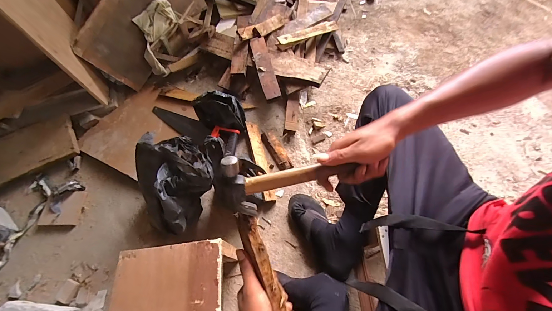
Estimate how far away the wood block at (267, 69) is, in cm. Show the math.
Endpoints: (255, 37), (273, 99)
Real size: about 24.7 cm
Apparent size = sqrt((273 - 255)^2 + (99 - 37)^2) = 65 px
Focal length: about 240 px
Distance from the camera = focal length * real size / apparent size = 240 * 24.7 / 65 = 91.2 cm
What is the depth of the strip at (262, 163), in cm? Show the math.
Endpoints: (249, 121), (271, 202)
Real size: about 28.8 cm
Apparent size = sqrt((271 - 249)^2 + (202 - 121)^2) = 84 px
Distance from the camera = focal length * real size / apparent size = 240 * 28.8 / 84 = 82.3 cm
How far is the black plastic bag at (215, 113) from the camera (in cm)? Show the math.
Endpoints: (194, 111), (244, 111)
Real size: about 18.1 cm
Apparent size = 244 - 194 = 50 px
Distance from the camera = focal length * real size / apparent size = 240 * 18.1 / 50 = 86.9 cm
